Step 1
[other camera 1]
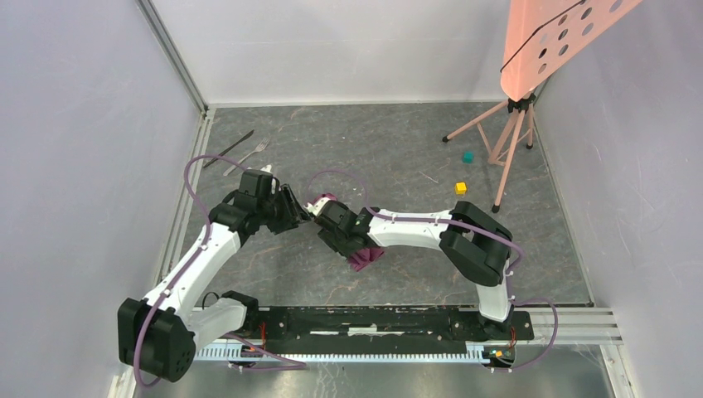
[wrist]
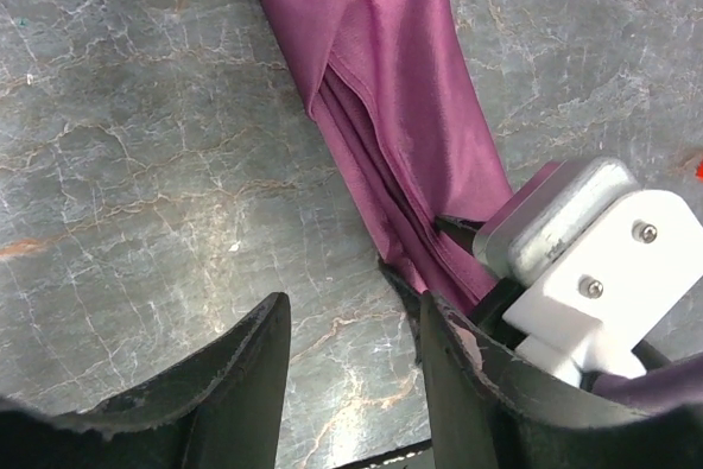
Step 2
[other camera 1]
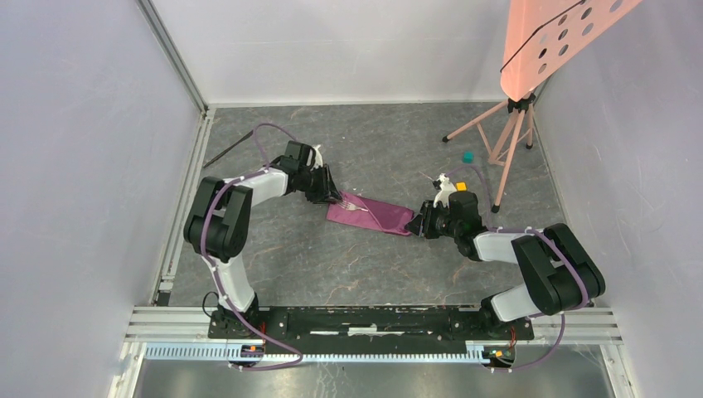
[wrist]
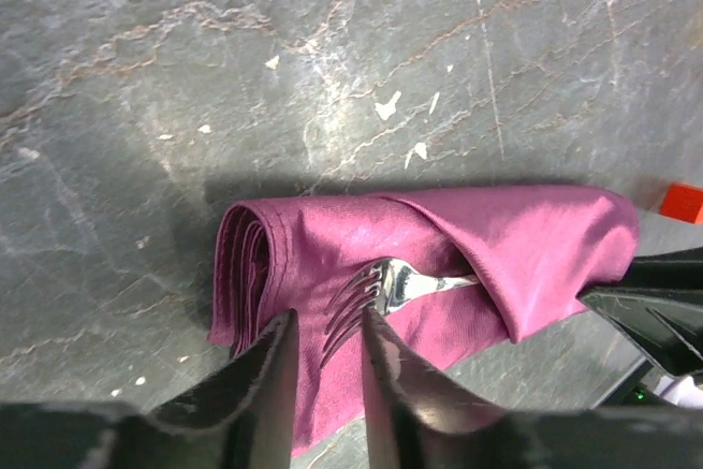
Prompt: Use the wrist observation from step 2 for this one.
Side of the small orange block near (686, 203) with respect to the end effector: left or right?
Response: right

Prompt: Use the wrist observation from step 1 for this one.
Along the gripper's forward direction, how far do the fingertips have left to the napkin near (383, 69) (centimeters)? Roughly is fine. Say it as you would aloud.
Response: fourteen centimetres

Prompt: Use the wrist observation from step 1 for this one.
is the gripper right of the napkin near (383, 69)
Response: no

